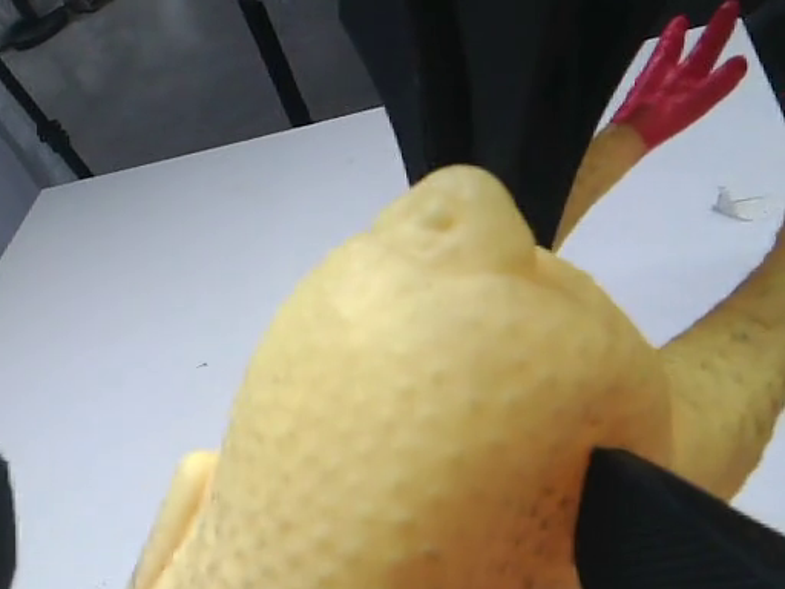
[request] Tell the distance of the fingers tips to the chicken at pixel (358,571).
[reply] 0.030 m
